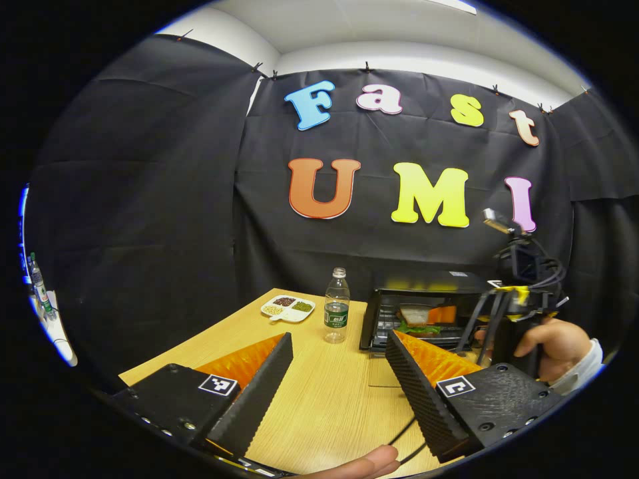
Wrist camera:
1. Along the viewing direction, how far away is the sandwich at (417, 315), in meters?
0.448 m
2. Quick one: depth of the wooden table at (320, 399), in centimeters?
27.0 cm
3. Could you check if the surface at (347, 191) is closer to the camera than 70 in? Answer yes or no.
yes
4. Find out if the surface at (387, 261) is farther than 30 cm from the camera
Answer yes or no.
yes
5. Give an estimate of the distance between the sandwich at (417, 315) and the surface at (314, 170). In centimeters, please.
74.0 cm
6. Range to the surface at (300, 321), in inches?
22.4 in
